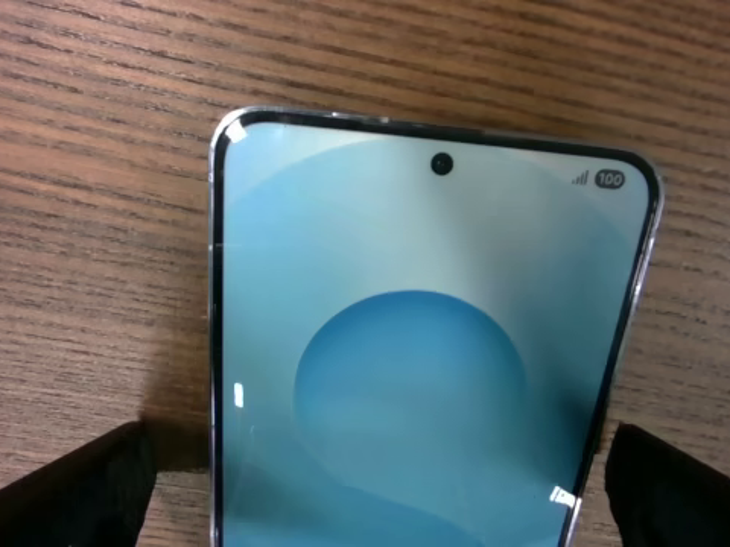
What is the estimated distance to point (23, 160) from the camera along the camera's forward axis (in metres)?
0.086

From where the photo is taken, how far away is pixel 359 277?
8.8 centimetres

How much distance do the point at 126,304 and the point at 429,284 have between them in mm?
56

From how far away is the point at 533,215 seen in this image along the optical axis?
8.4 cm

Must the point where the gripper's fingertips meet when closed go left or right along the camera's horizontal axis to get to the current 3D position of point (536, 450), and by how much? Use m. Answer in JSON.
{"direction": "right", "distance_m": 0.031}

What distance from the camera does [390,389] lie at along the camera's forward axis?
3.70 inches

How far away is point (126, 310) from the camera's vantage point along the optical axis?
0.306ft

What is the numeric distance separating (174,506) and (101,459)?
0.112 ft

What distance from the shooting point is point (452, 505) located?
102 mm

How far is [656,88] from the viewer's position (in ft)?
0.262

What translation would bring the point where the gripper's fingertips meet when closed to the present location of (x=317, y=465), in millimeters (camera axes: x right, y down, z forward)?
(-13, 5, 4)

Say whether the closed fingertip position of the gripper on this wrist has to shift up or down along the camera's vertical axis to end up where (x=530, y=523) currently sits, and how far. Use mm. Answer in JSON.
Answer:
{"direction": "down", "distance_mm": 20}

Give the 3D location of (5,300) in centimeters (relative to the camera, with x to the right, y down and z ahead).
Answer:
(-6.6, 0.5, 9.3)

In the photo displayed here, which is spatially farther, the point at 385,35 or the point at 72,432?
the point at 72,432

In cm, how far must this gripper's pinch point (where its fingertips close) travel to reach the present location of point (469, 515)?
2.6

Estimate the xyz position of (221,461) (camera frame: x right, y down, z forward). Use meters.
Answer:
(-0.029, 0.038, 0.101)

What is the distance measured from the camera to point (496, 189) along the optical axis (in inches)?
3.29

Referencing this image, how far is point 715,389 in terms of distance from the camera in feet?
0.315

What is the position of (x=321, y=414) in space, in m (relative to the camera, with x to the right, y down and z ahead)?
(-0.008, 0.027, 0.096)

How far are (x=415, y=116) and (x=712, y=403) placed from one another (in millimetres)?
83

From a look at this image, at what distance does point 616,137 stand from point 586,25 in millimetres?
19

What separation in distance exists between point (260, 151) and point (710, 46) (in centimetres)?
7.6

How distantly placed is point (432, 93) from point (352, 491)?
78 millimetres
